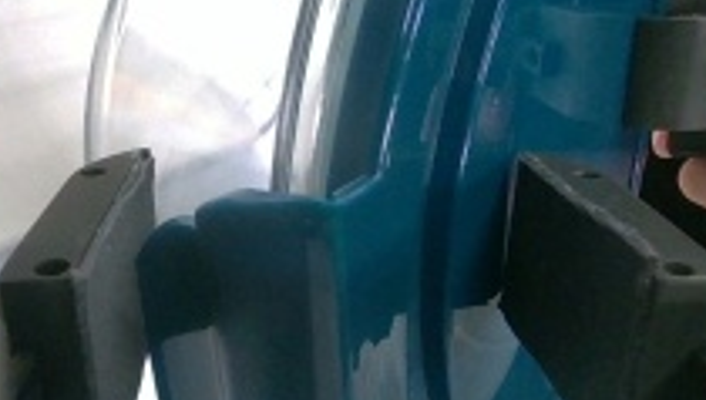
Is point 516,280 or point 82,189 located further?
point 516,280

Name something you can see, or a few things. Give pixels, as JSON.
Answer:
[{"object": "clear bowl", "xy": [230, 8]}]

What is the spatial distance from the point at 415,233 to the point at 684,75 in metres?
0.092

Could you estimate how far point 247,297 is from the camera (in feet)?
0.287

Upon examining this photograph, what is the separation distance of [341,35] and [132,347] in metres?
0.047

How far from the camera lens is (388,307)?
0.094m

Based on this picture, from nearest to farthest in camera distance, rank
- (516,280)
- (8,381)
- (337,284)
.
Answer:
(8,381) → (337,284) → (516,280)

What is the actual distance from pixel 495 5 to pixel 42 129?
0.284 meters

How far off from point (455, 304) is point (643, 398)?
0.093ft

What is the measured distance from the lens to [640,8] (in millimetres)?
168

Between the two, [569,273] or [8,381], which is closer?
[8,381]

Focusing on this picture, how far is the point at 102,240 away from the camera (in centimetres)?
8.2

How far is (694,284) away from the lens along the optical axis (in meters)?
0.080

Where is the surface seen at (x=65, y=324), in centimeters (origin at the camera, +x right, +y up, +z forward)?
(-3.0, -1.3, 7.4)

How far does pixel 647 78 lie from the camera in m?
0.164

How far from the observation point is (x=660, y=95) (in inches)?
6.41

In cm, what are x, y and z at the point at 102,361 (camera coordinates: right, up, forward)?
(-2.8, -1.8, 7.9)

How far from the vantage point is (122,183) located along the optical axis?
0.310 feet
